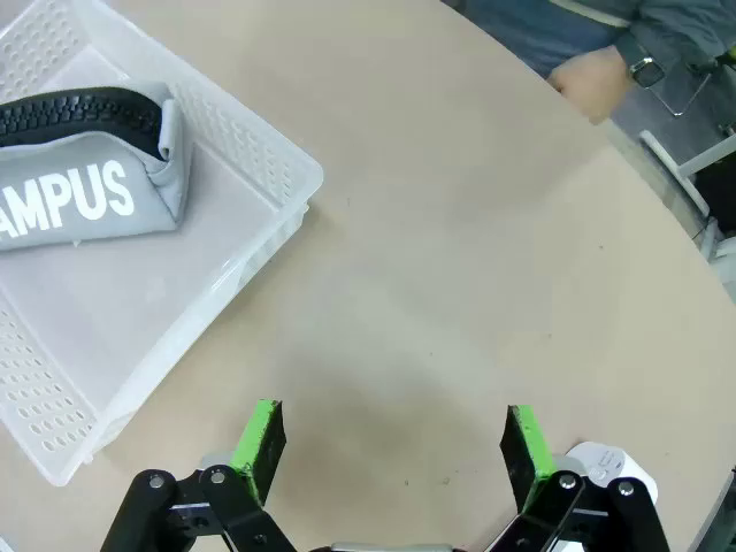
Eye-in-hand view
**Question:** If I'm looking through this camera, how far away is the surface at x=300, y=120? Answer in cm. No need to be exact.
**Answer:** 28 cm

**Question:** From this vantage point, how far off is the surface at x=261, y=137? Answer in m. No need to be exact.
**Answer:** 0.19 m

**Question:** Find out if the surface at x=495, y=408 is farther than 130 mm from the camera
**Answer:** Yes

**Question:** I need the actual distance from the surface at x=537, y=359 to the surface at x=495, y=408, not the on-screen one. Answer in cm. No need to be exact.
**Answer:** 5 cm

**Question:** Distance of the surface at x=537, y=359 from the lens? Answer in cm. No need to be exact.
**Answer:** 27 cm

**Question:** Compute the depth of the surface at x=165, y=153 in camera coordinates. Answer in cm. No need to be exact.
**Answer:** 20 cm

